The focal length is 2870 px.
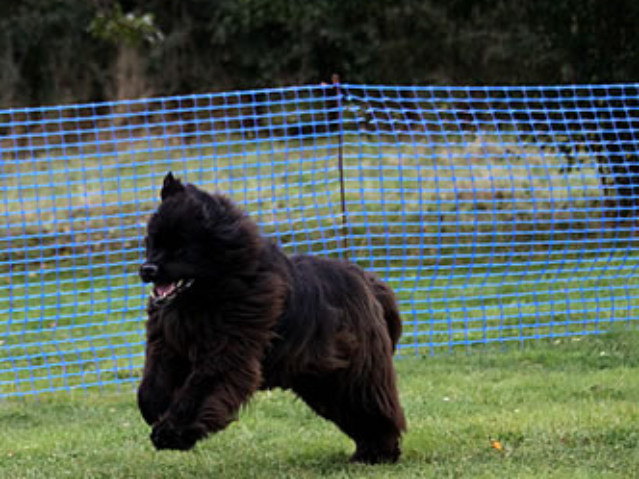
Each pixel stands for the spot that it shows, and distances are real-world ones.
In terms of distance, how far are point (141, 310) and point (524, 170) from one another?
812cm

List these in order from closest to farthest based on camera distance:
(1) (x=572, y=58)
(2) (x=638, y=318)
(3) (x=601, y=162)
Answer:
(2) (x=638, y=318) → (3) (x=601, y=162) → (1) (x=572, y=58)

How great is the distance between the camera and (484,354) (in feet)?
68.3

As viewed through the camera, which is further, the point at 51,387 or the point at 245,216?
the point at 51,387

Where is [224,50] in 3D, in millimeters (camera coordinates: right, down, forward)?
(-2030, -4019, 61220)

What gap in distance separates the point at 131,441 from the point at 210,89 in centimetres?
4603

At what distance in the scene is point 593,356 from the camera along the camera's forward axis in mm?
20393

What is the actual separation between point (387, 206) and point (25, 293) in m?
3.41

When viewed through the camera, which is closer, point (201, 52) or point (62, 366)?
point (62, 366)

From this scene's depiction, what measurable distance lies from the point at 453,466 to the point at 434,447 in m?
1.02

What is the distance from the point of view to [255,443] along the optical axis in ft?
51.4

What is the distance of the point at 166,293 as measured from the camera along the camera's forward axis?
13.1 meters

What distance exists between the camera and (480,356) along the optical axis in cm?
2069

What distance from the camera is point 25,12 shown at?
62243 millimetres

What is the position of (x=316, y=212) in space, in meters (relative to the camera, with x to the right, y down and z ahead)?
(-0.03, -0.26, 27.46)

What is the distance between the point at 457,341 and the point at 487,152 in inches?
284

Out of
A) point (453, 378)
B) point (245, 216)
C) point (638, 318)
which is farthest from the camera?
point (638, 318)

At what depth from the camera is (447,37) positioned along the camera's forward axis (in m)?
36.9

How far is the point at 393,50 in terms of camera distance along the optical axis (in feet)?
127

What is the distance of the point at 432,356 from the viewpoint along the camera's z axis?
820 inches

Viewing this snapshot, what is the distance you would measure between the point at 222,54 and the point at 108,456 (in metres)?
46.5

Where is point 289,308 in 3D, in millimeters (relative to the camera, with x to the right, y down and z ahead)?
(-143, 332, 13780)
